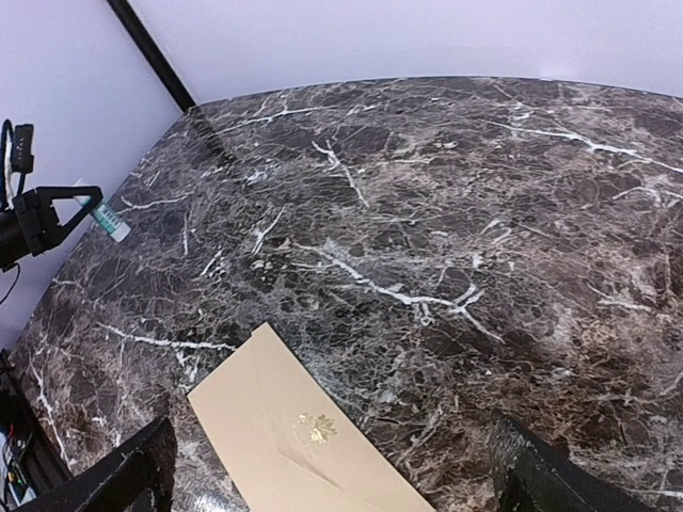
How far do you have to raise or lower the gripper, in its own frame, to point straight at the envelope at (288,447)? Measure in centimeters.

down 15.6 centimeters

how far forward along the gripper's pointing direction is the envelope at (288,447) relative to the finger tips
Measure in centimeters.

about 10.5 centimeters

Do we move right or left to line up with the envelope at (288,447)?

left

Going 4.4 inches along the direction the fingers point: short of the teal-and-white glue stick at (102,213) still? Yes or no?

yes

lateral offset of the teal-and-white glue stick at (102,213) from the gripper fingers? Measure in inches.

left 10.3 inches

